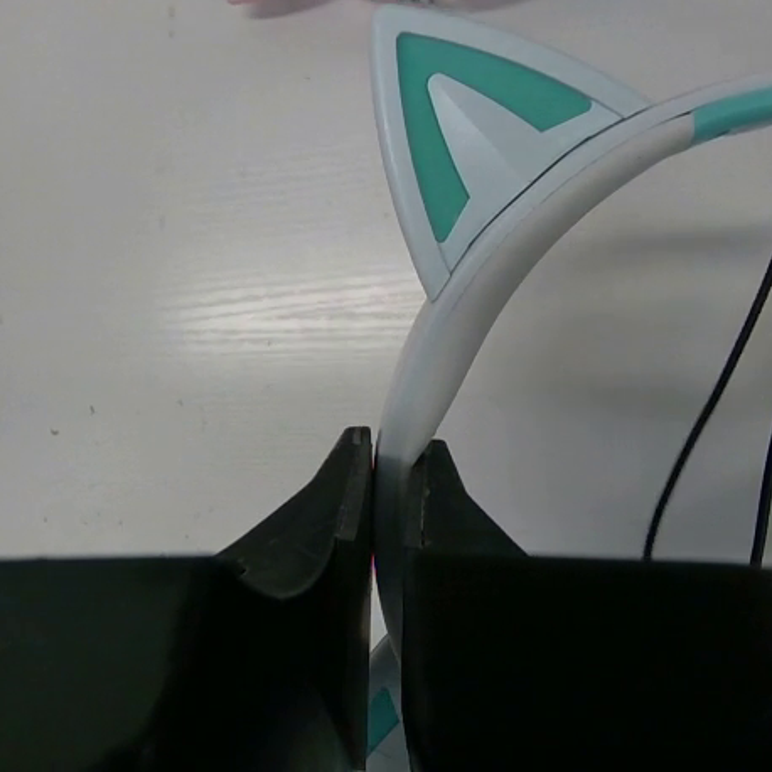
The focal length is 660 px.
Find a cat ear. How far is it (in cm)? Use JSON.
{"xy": [482, 107], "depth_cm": 11.8}
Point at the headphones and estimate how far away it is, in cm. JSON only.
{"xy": [504, 139], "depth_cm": 11.8}
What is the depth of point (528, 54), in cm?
11.9
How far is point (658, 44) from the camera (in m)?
0.317
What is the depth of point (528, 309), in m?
0.332
